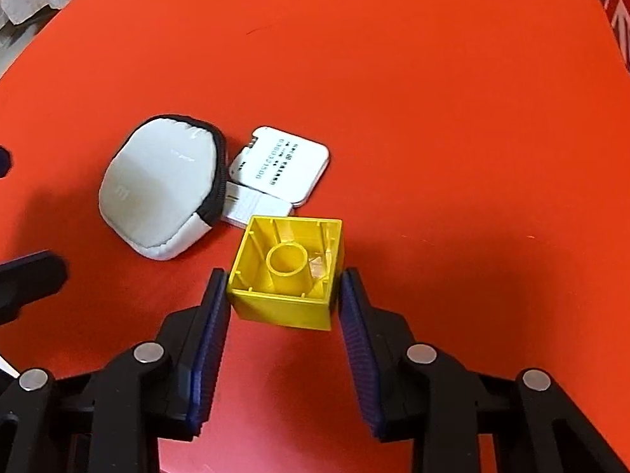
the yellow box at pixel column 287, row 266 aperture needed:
3 cm
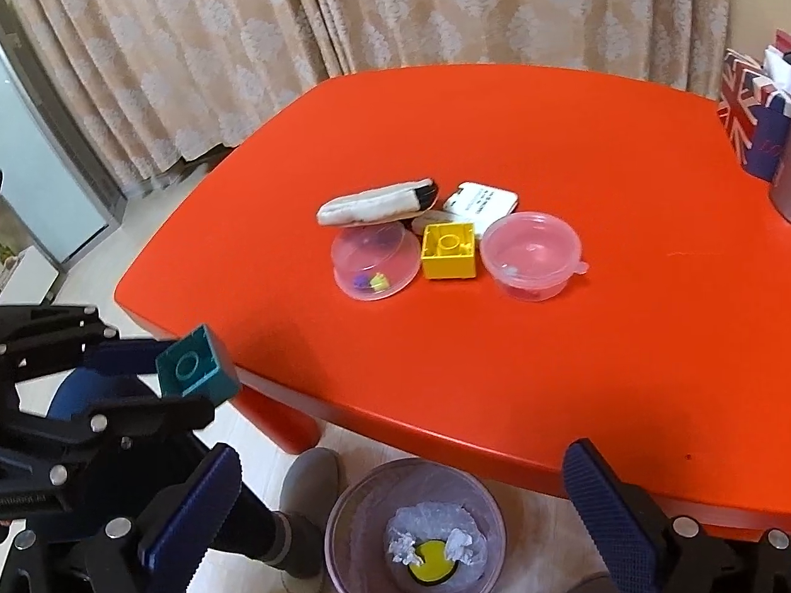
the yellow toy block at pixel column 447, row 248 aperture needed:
3 cm
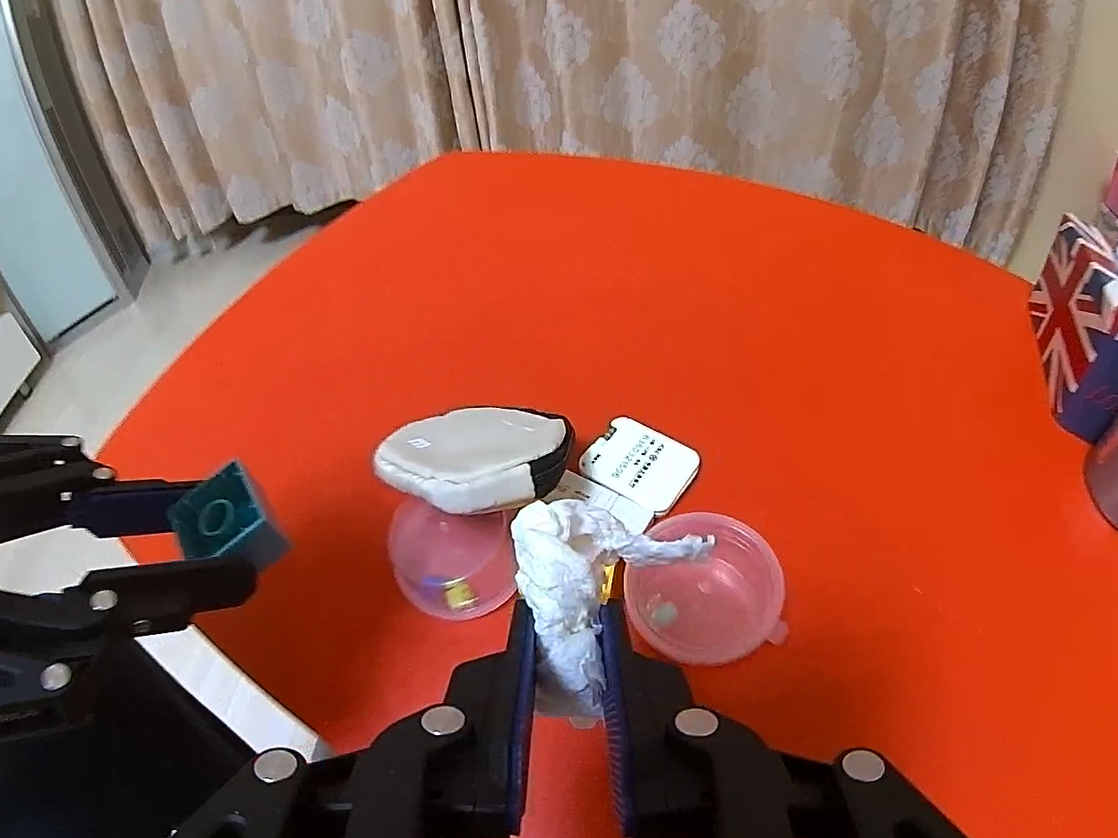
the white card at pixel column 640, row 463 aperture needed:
5 cm
